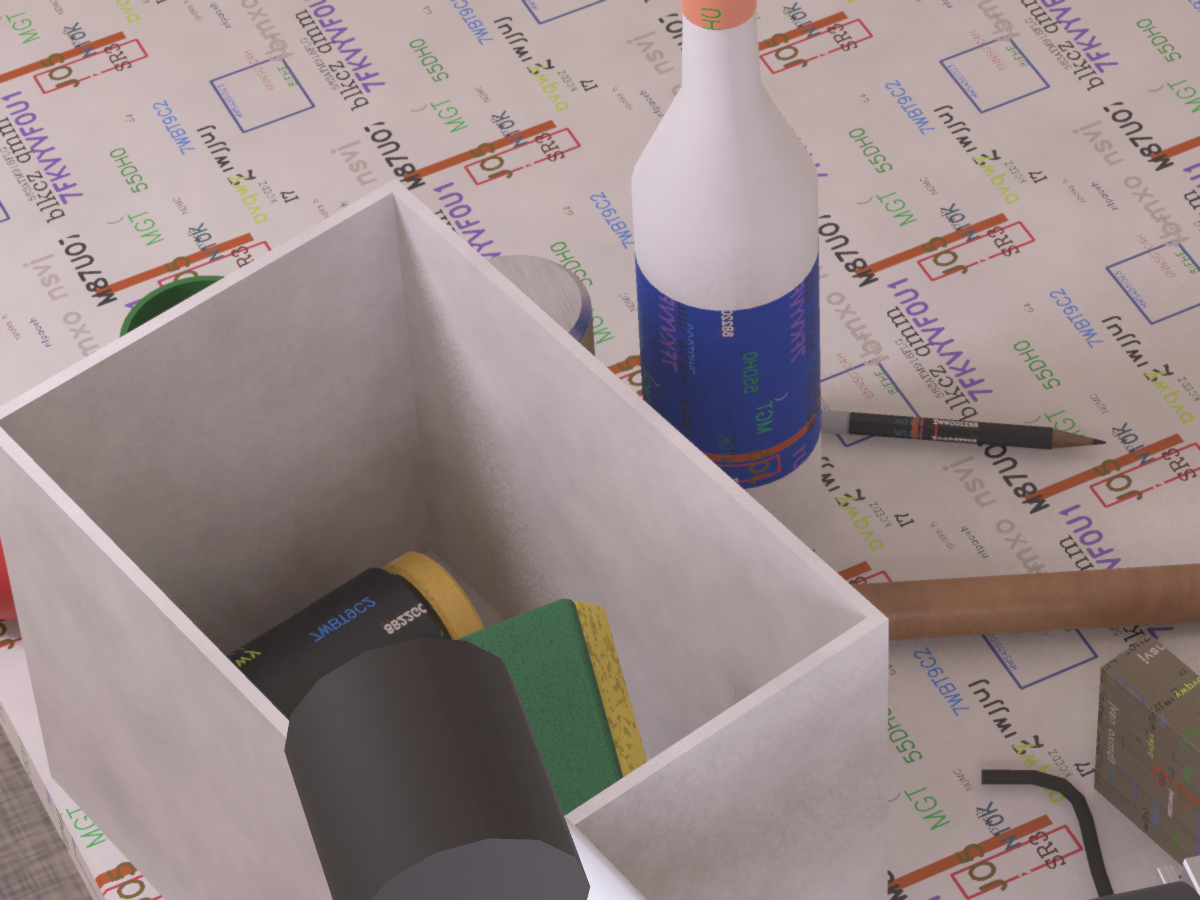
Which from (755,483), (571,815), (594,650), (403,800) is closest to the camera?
(403,800)

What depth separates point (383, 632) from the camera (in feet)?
6.264

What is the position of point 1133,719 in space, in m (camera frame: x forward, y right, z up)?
(1.868, 0.212, -0.107)

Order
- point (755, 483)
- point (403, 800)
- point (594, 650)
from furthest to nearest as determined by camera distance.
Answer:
point (755, 483), point (594, 650), point (403, 800)

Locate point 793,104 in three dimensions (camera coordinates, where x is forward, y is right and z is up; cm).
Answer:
(220.4, 9.1, 16.2)

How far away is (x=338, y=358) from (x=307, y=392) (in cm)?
1.9

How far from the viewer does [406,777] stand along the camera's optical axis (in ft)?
4.523

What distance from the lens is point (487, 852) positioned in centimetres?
136.6

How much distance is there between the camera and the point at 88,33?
7.409ft

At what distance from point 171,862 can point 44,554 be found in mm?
149

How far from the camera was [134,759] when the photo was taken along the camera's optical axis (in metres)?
1.846

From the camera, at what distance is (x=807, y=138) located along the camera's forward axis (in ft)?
7.181

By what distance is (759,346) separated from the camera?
1928 millimetres

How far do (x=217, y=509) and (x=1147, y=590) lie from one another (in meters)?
0.390

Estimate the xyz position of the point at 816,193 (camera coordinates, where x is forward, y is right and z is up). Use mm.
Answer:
(1902, 88, 104)

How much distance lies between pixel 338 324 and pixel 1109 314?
1.300 ft

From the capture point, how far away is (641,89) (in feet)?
7.269

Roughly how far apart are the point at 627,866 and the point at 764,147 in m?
0.330

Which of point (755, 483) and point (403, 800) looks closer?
point (403, 800)

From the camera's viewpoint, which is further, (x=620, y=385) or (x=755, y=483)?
(x=755, y=483)

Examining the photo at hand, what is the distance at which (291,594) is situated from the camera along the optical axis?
1.979 m

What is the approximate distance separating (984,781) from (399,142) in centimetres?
46.4
